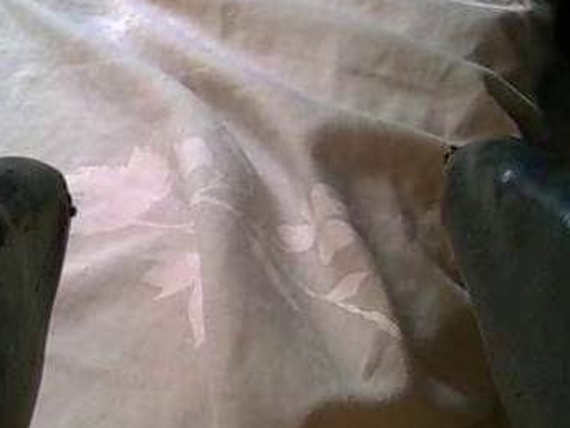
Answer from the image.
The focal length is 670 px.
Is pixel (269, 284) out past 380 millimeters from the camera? No.
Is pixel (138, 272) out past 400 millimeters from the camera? No.
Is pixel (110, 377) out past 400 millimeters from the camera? No.
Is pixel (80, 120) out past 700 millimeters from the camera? No.
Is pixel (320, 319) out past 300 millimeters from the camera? No.
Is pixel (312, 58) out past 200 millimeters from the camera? Yes.
